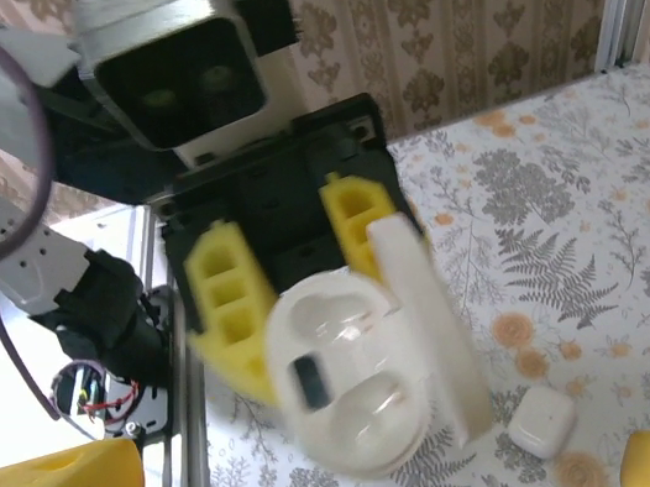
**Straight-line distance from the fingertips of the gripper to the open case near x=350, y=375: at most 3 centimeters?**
No

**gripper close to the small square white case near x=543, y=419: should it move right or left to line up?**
right

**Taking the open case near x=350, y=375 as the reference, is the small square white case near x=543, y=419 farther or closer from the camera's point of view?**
farther

